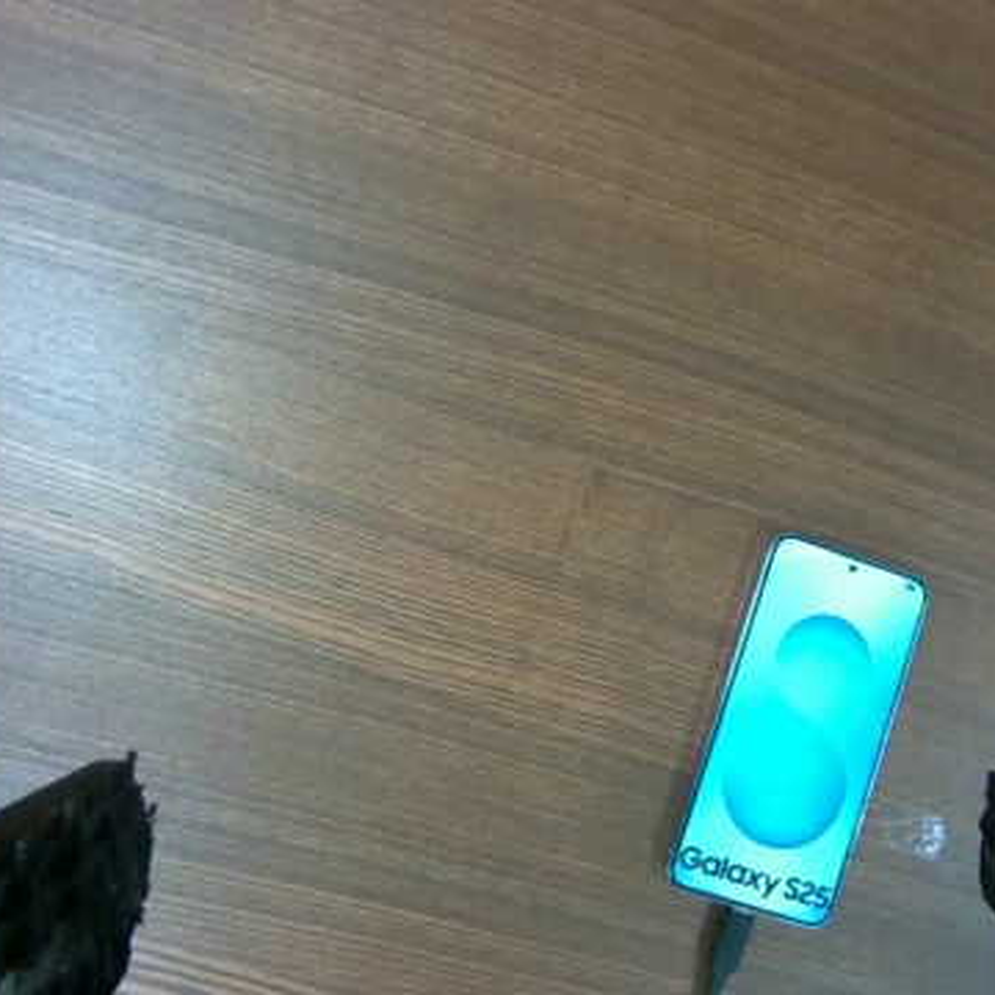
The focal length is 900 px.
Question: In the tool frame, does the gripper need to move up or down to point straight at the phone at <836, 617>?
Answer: Go down.

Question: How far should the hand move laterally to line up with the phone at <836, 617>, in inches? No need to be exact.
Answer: Should be 4 in right.

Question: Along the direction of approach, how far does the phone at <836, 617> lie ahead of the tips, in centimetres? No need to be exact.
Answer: 23 cm along the approach axis.

